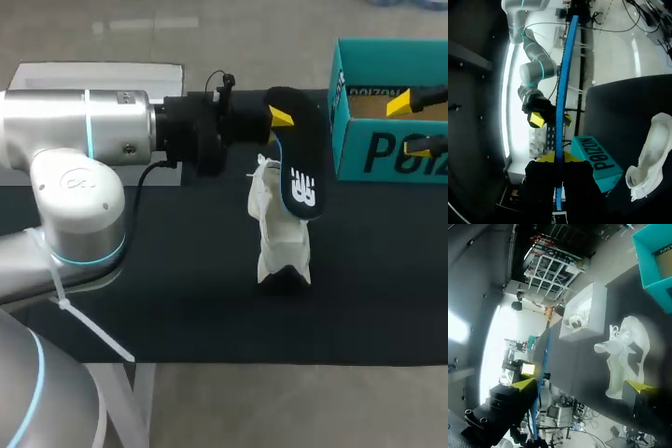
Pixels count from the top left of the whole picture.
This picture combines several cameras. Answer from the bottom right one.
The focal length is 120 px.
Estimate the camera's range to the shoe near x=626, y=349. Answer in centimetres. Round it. Roughly 31 cm.
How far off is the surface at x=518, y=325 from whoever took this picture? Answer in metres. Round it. Roughly 4.50 m.
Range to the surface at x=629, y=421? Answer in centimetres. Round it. Roughly 28 cm.
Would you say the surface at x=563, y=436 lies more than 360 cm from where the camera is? No.
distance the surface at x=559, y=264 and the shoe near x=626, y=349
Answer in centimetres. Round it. Roughly 402 cm.
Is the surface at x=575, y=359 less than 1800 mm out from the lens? Yes.
